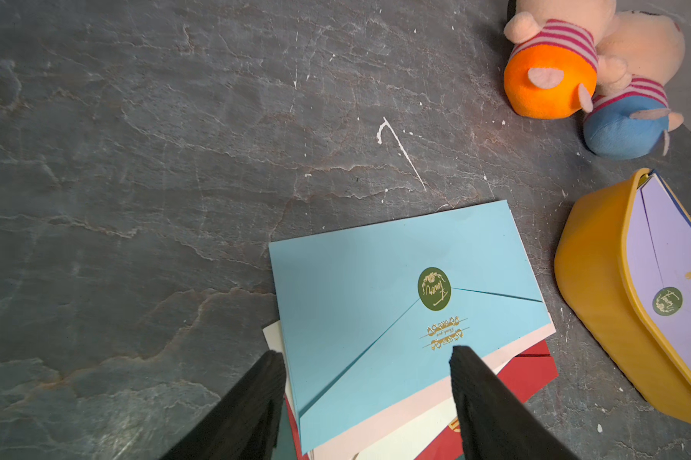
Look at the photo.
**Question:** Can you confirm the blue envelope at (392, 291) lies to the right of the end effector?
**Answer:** yep

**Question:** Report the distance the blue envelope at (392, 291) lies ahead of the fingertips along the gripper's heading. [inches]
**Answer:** 3.4 inches

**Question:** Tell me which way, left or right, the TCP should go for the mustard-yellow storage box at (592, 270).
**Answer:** right

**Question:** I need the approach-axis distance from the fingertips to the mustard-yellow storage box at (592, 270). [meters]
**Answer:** 0.121 meters

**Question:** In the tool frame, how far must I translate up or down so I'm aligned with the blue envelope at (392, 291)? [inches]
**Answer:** down: 1.7 inches

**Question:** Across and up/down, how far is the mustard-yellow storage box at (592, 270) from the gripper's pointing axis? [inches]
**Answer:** right: 7.8 inches and down: 2.0 inches

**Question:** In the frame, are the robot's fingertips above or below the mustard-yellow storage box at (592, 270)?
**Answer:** below

